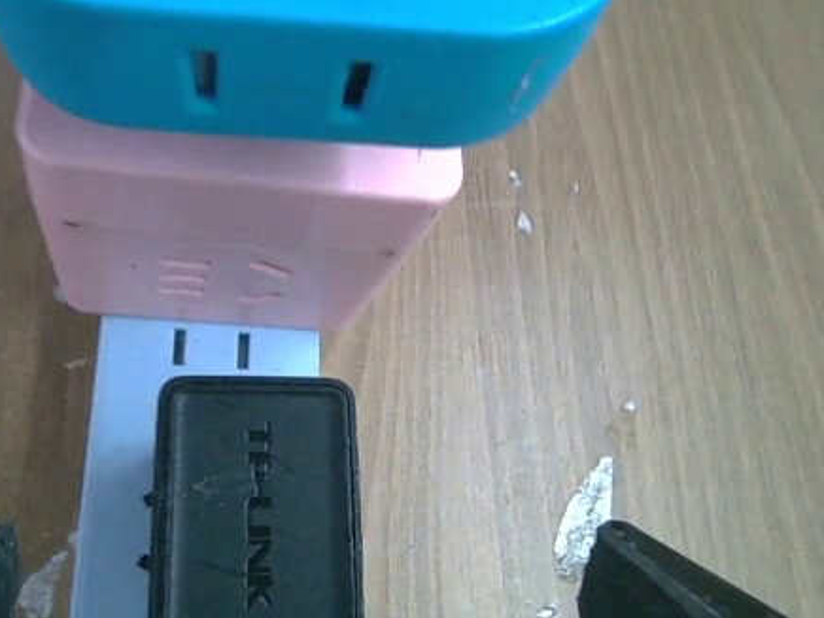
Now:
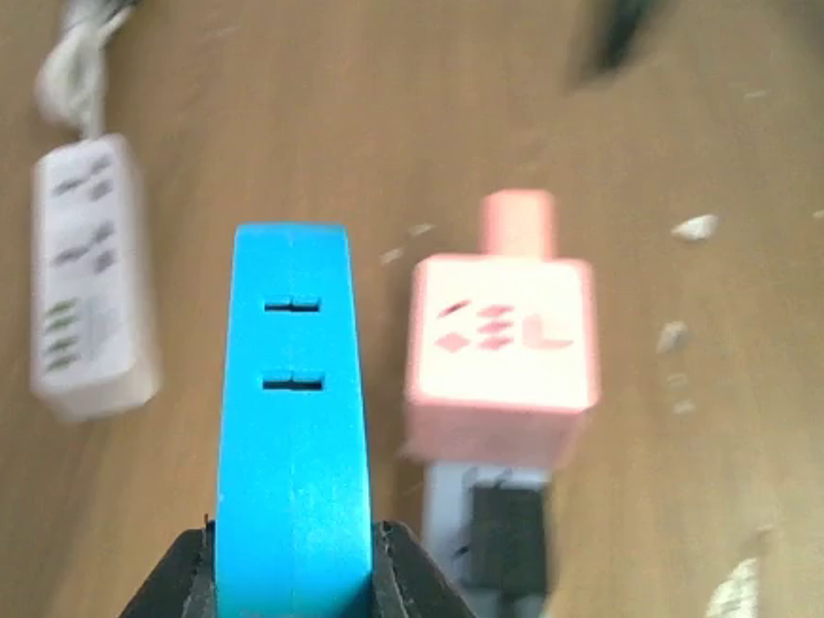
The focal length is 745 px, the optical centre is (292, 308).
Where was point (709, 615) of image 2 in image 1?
[557, 549]
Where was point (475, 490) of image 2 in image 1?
[179, 393]
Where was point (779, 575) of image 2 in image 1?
[646, 477]
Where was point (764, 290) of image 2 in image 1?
[628, 54]
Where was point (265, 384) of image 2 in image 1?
moved
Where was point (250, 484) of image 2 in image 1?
moved
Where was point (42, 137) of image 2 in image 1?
out of view
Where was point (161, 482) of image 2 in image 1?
out of view
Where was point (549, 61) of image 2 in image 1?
out of view
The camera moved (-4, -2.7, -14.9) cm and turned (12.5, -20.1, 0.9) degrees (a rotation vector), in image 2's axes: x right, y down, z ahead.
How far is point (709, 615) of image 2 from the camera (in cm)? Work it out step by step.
Same point in image 1: (557, 549)
Lens distortion: small
Corrected for the turn = (557, 549) rotated by (-12.5, 20.1, -0.9) degrees = (979, 828)
Shift in x = 979 − 709 = 270 px
Pixels from centre = 979 − 292 = 687 px
Depth = (focal length × move right − pixels from centre × move ahead) ÷ shift = (745 × (-4) − 687 × (-14.9)) ÷ 270 = (-2980 − (-10236.3)) ÷ 270 = 7256.3 ÷ 270 = 26.9 cm
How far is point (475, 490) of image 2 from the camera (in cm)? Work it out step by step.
Same point in image 1: (179, 393)
Lens distortion: small
Corrected for the turn = (179, 393) rotated by (-12.5, 20.1, -0.9) degrees = (448, 568)
Shift in y = 568 − 490 = 78 px
Pixels from centre = 568 − 308 = 260 px
Depth = (focal length × move down − pixels from centre × move ahead) ÷ shift = (745 × (-2.7) − 260 × (-14.9)) ÷ 78 = (-2011.5 − (-3874)) ÷ 78 = 1862.5 ÷ 78 = 23.9 cm
